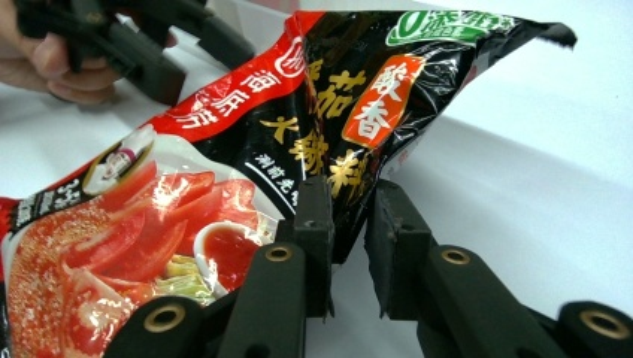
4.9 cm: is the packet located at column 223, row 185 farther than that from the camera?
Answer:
yes
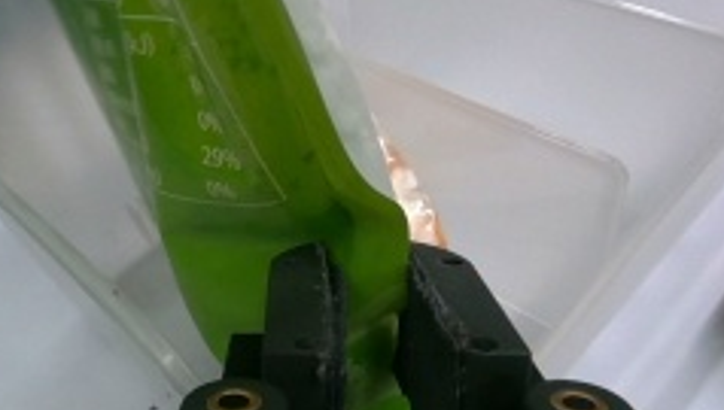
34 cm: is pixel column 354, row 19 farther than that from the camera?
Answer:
no
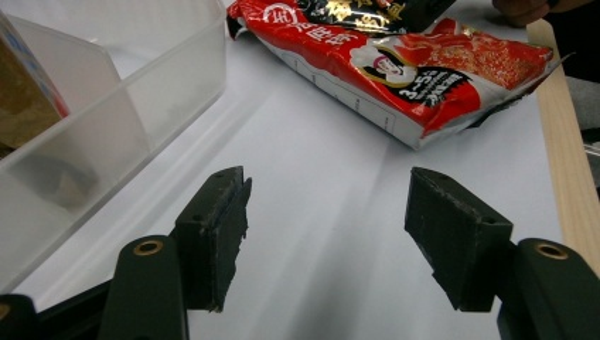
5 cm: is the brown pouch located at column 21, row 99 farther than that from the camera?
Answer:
yes
